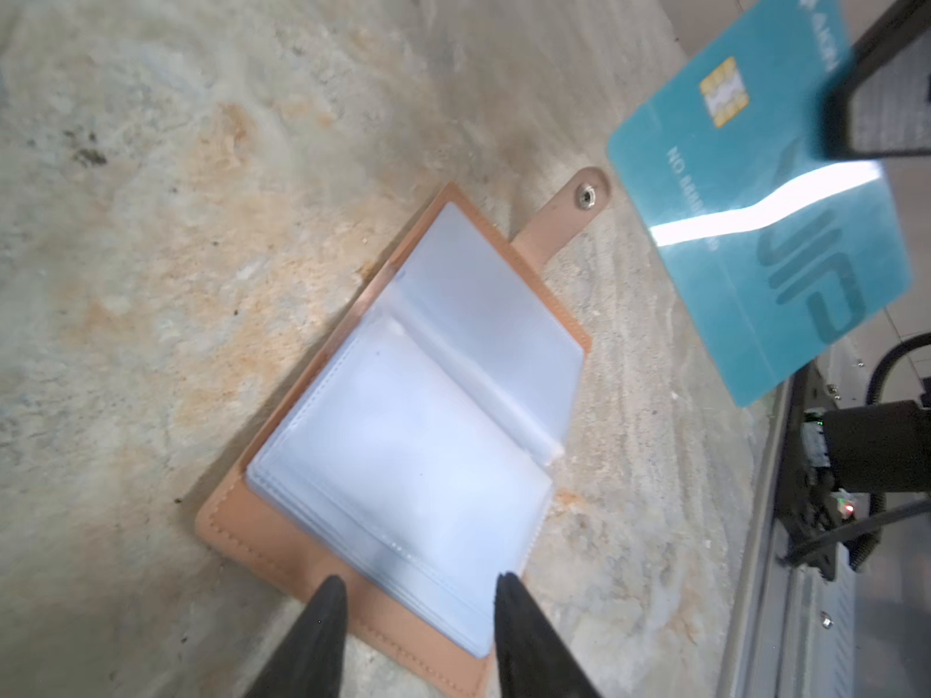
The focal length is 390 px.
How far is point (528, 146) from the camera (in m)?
0.228
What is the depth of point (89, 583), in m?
0.088
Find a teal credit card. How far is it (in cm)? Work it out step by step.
Position in the image: (774, 228)
Endpoints: (706, 48), (850, 329)
Size in the image = √((850 - 706)² + (329 - 48)²) = 316 px
Physical size ≈ 8.7 cm
Distance = focal length × physical size / size in the image = 390 × 8.7 / 316 = 10.7 cm
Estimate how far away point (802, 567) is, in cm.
28.4
